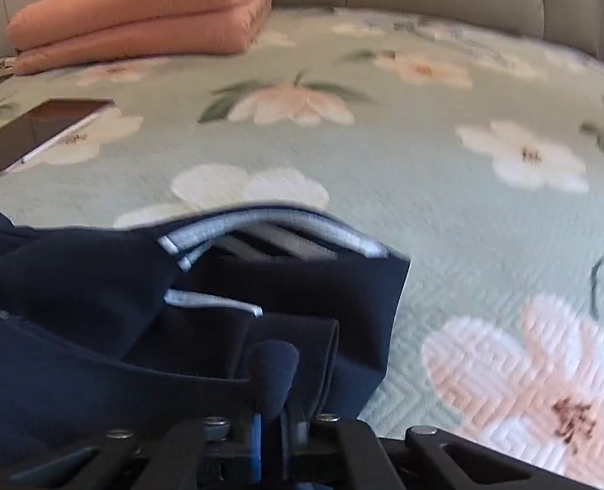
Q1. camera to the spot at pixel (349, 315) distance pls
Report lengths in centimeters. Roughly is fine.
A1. About 25 cm from the camera.

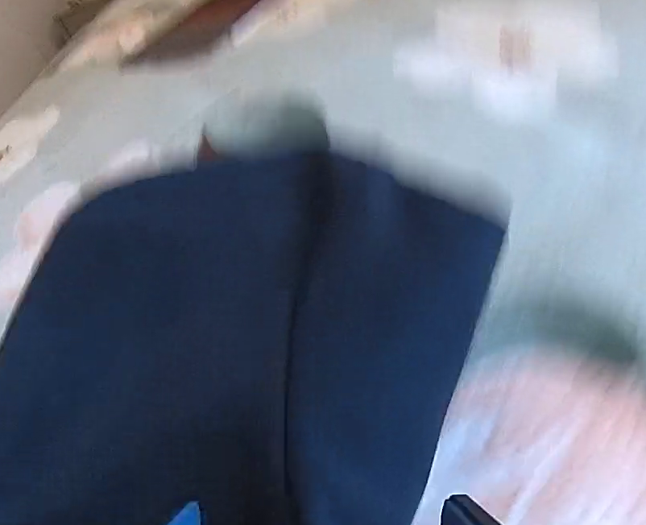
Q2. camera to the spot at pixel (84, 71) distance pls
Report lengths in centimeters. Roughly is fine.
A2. About 83 cm from the camera.

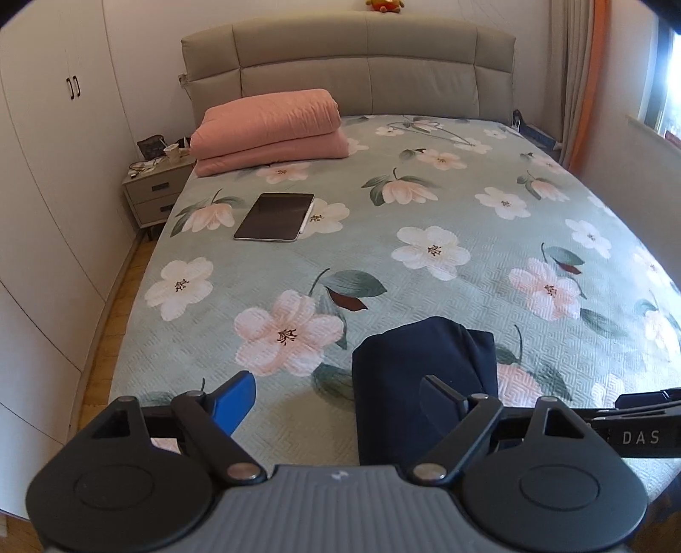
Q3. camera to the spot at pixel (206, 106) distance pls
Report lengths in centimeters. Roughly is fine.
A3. About 127 cm from the camera.

